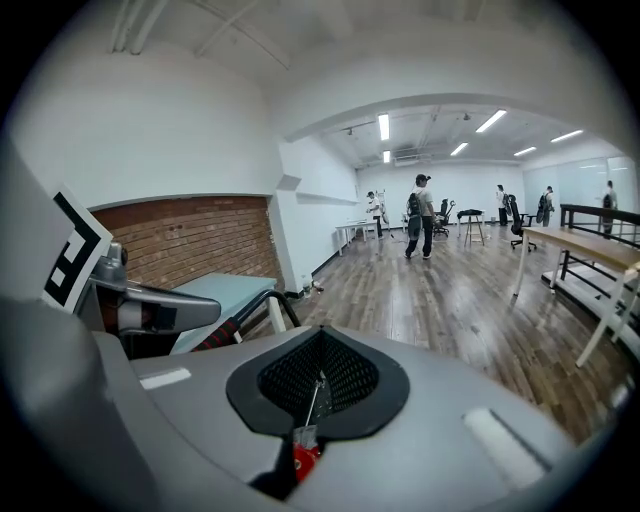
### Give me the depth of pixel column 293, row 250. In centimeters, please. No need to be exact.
About 190 centimeters.

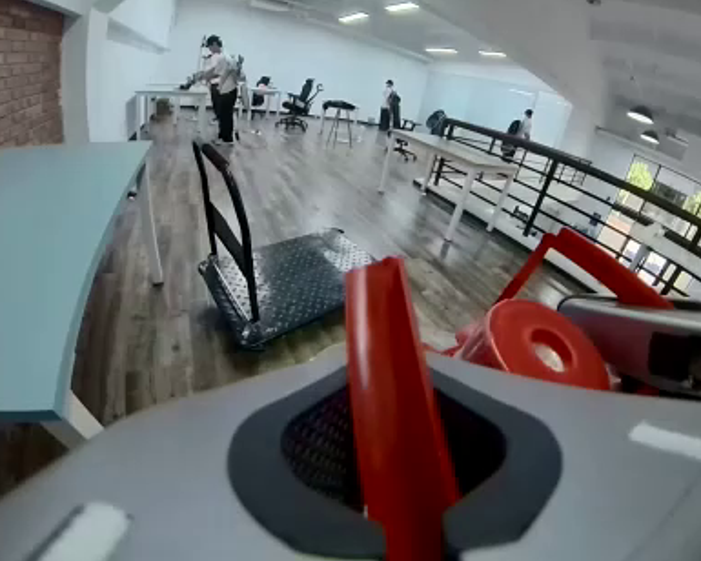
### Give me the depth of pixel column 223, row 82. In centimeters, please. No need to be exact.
About 305 centimeters.

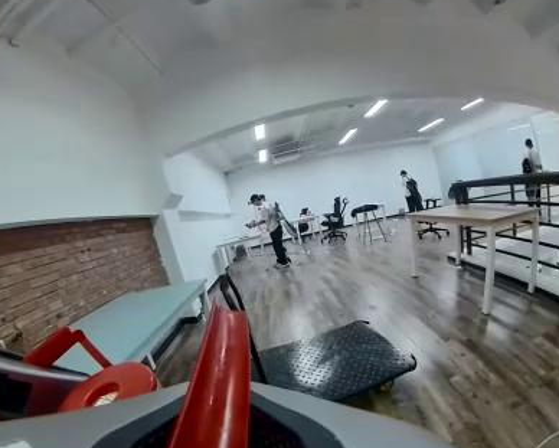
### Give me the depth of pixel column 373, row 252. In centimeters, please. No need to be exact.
About 390 centimeters.

